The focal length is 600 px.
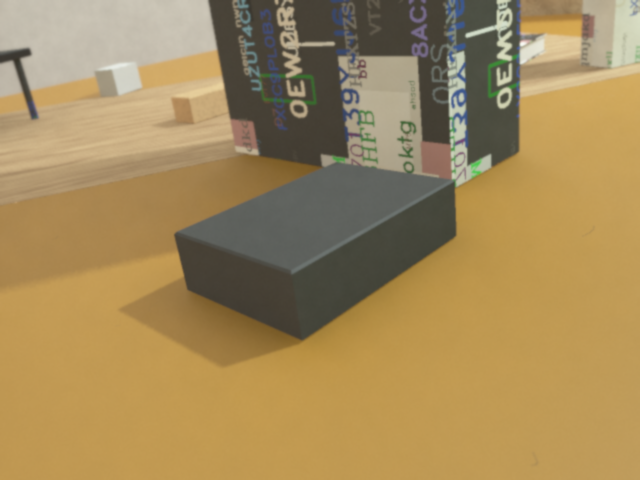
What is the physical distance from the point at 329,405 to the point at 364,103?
0.182 meters

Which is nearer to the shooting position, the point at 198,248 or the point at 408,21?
the point at 198,248

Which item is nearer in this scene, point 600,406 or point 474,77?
point 600,406

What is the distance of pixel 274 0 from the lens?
31.5cm

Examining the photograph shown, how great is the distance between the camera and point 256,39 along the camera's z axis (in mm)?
336

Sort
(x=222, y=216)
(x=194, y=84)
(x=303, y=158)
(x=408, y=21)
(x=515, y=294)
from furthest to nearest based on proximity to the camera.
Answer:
(x=194, y=84) → (x=303, y=158) → (x=408, y=21) → (x=222, y=216) → (x=515, y=294)

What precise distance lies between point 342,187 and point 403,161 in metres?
0.073

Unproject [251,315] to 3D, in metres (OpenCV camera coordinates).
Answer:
(-0.022, 0.024, 0.194)

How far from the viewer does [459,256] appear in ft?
0.716

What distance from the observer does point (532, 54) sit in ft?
1.884

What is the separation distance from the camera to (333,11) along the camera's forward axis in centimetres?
28.9

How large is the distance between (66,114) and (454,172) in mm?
472

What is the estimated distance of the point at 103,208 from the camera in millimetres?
320

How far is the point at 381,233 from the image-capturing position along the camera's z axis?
197 mm

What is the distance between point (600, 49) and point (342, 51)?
0.295 meters

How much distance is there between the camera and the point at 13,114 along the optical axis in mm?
656

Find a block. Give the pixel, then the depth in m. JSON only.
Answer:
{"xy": [118, 79], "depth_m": 0.680}

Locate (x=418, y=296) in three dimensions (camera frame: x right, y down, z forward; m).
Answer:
(0.032, 0.018, 0.196)
